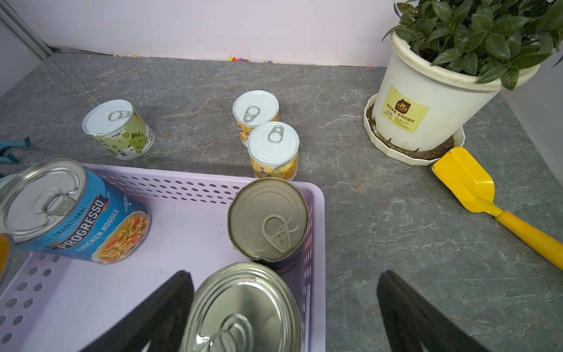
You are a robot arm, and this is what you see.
Teleop here, how wide is the silver-topped can at (268, 210) so I can set the jaws? Answer: 7.3 cm
Quick check: how far is the blue-labelled can at (67, 214) from the basket at (65, 298)? Answer: 14.1 cm
Which of the silver-topped can at (268, 210) and the yellow can at (257, 105) is at the front, depth-wise? Answer: the silver-topped can
